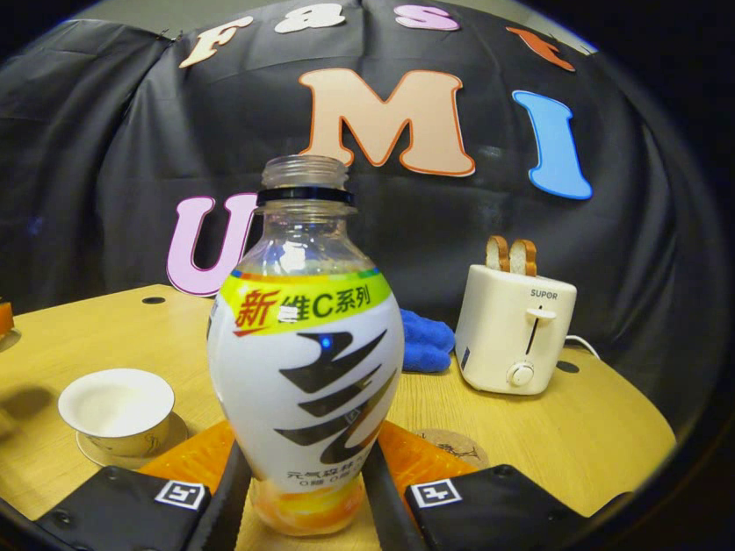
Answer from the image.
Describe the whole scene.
A gripper with orange fingers holds an uncapped bottle above a light wooden table. A white cup sits on the left, and a white toaster with two slices of bread stands on the right near something blue and soft. Behind them hangs a black cloth with large colorful letters on it.

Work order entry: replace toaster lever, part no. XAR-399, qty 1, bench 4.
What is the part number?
The part number is XAR-399.

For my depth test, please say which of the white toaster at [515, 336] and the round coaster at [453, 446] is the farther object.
Checking the white toaster at [515, 336] against the round coaster at [453, 446], the farther from the camera turns out to be the white toaster.

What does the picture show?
A gripper holds an open plastic bottle with a white label over a wooden table, with a cup and a toaster nearby.

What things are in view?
In view are a bottle, a white cup, a toaster with bread, a blue soft item, a wooden table, a gripper, and colorful letters on a black cloth.

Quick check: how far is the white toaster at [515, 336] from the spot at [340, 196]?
The estimated distance from the spot at [340, 196] to the white toaster at [515, 336] is 30.8 centimeters.

